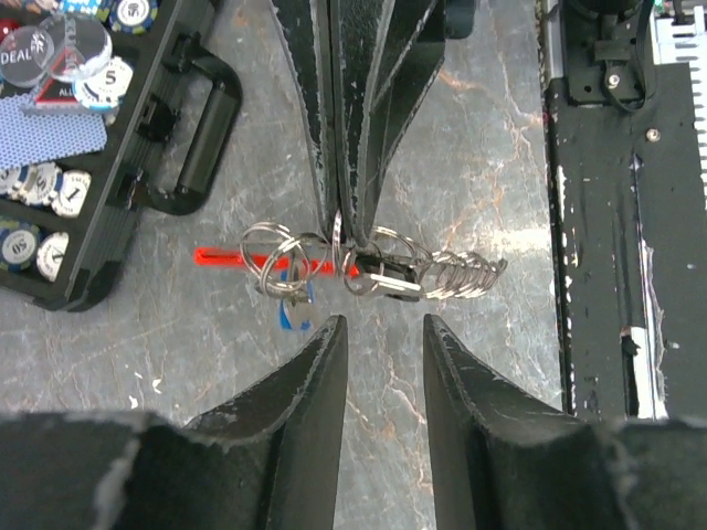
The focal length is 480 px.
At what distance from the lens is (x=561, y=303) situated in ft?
1.23

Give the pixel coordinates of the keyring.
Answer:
(295, 256)

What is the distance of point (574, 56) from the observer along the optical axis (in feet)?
1.26

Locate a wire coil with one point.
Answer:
(463, 274)

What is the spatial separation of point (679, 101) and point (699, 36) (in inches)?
2.40

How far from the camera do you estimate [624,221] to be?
36.5 cm

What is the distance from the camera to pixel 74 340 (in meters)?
0.43

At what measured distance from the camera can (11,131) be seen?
385 millimetres

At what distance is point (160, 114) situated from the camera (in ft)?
1.27

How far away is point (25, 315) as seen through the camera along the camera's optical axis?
440 mm

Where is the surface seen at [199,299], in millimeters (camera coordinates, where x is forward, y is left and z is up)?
(416, 130, -30)

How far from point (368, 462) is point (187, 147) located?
1.016 feet

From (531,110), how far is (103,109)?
348 mm

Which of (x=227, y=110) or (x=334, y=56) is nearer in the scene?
(x=334, y=56)

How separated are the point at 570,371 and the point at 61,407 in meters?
0.42

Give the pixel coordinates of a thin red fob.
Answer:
[218,256]

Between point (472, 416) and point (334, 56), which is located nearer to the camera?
point (472, 416)

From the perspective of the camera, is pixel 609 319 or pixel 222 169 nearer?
pixel 609 319

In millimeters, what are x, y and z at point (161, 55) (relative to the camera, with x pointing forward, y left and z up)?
(388, 150, 165)

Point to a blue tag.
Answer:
[289, 318]

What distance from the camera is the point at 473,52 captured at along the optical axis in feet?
1.33
